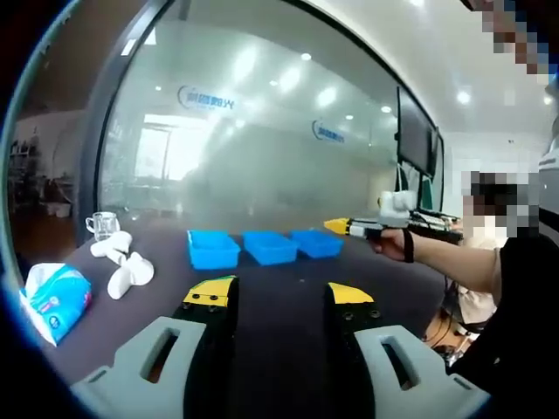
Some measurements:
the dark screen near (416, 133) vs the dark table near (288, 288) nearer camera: The dark table
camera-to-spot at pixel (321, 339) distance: 0.212 m
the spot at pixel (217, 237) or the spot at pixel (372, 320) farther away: The spot at pixel (217, 237)
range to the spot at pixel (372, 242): 0.361 m
